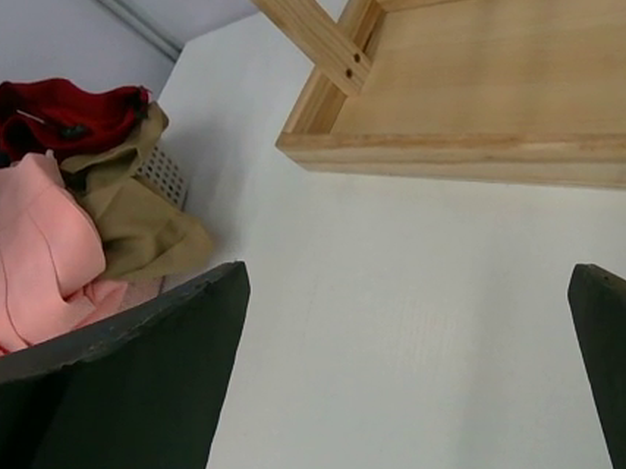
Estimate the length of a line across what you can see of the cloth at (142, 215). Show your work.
Physical size: about 14.5 cm
Opposite edges: (116, 148), (165, 274)
Size in pixels = sqrt((165 - 116)^2 + (274 - 148)^2) = 135 px
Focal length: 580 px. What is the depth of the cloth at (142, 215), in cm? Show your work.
Distance = focal length * physical size / size in pixels = 580 * 14.5 / 135 = 62.3 cm
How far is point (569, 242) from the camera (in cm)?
41.4
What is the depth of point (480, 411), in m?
0.391
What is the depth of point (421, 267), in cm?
47.7
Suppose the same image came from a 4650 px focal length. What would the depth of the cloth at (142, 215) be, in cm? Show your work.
Distance = focal length * physical size / size in pixels = 4650 * 14.5 / 135 = 499.4 cm
